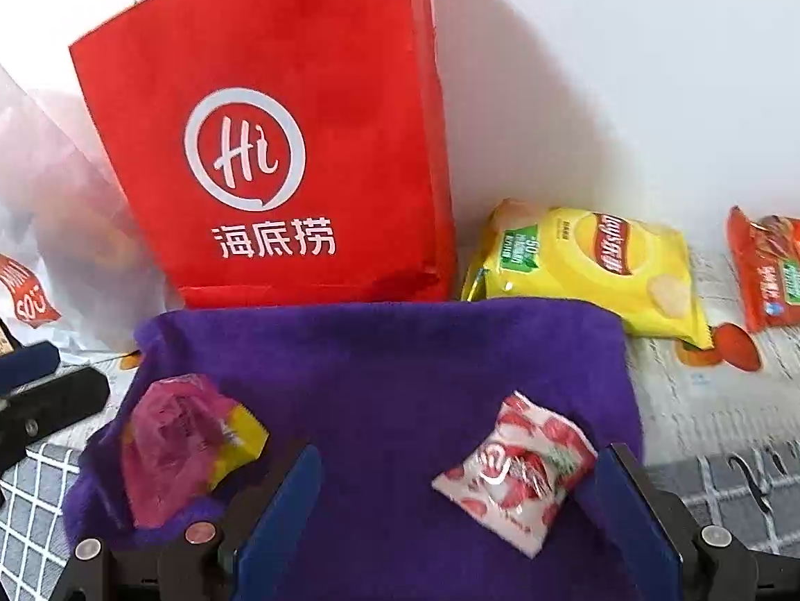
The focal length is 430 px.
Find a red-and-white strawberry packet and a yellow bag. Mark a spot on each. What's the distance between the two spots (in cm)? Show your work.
Red-and-white strawberry packet: pixel (513, 484), depth ≈ 21.2 cm
Yellow bag: pixel (629, 268), depth ≈ 30.1 cm
Difference in the image plane ≈ 16.2 cm
Depth difference = 30.1 − 21.2 = 8.9 cm
Distance = √(difference in the image plane² + depth difference²) = √(16.2² + 8.9²) = 18.5 cm
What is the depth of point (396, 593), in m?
0.189
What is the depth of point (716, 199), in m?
0.347
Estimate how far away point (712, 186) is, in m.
0.339
